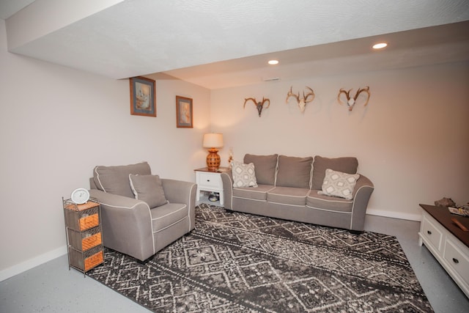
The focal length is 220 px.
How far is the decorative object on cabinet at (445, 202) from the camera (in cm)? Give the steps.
Endpoints: (434, 201), (455, 203)
Real size ≈ 29.0 cm
Size in pixels = sqrt((455 - 434)^2 + (203 - 201)^2) = 21 px
Depth = focal length * real size / size in pixels = 220 * 29.0 / 21 = 303.8 cm
